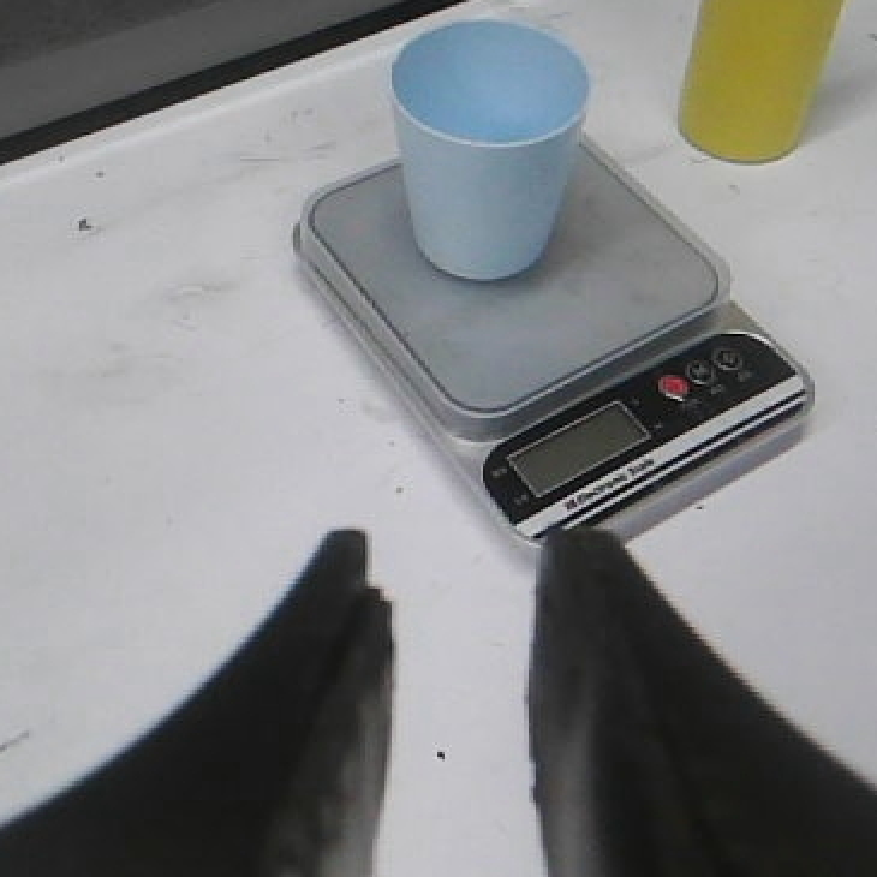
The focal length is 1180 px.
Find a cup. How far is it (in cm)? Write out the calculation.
Location: (488, 94)
Edges: (490, 20), (490, 279)
Size in pixels = 279 − 20 = 259 px
Physical size ≈ 10.1 cm
Depth = focal length × physical size ÷ size in pixels = 1180 × 10.1 ÷ 259 = 46.0 cm
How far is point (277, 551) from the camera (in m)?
0.438
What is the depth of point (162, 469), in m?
0.461
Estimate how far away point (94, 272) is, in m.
0.529
